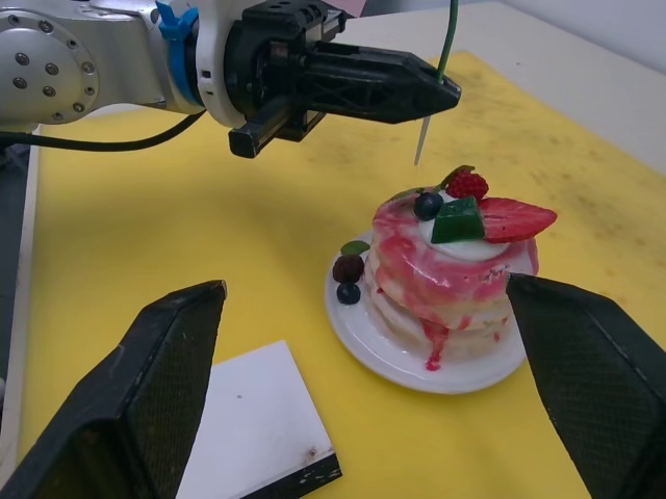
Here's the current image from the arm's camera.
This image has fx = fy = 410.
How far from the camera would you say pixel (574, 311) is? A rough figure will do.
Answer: 8 centimeters.
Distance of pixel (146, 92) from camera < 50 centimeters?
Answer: Yes.
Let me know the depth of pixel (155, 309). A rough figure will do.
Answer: 8 centimeters.
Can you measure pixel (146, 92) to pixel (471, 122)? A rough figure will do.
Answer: 32 centimeters.
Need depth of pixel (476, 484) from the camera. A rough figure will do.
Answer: 18 centimeters.
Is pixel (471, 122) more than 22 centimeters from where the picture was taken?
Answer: Yes.
